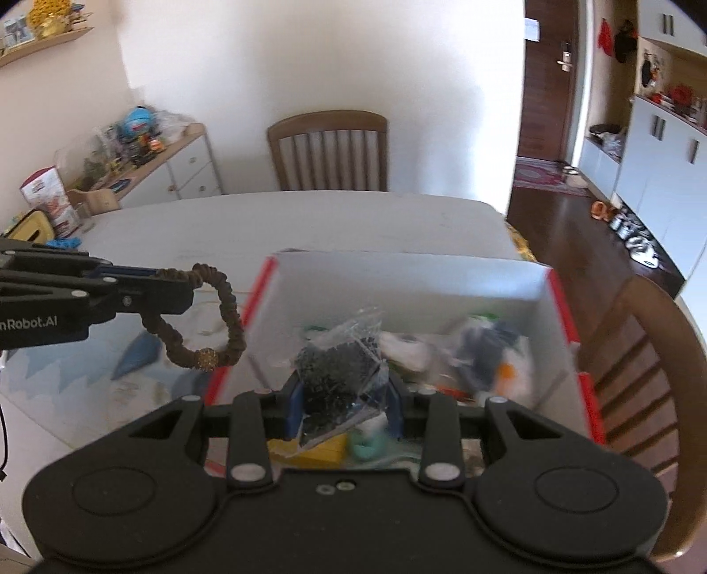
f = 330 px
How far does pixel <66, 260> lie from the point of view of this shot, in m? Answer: Approximately 0.135 m.
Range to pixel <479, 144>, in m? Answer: Approximately 1.107 m.
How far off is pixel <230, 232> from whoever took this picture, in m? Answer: Approximately 0.566 m.
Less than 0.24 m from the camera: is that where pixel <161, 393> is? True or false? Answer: False.
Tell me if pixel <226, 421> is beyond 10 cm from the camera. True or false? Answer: False.
